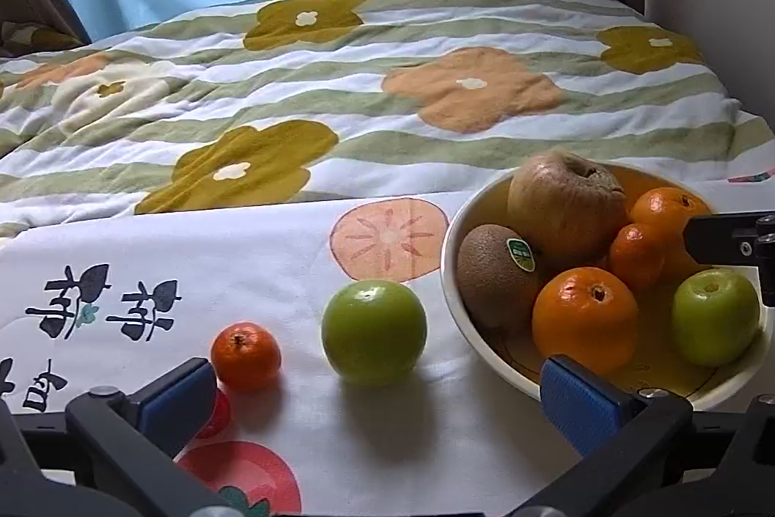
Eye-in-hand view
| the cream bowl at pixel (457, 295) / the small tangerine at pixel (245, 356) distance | 11.4 centimetres. |
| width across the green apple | 5.3 centimetres. |
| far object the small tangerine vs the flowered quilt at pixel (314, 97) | The flowered quilt. |
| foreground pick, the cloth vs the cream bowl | The cream bowl. |
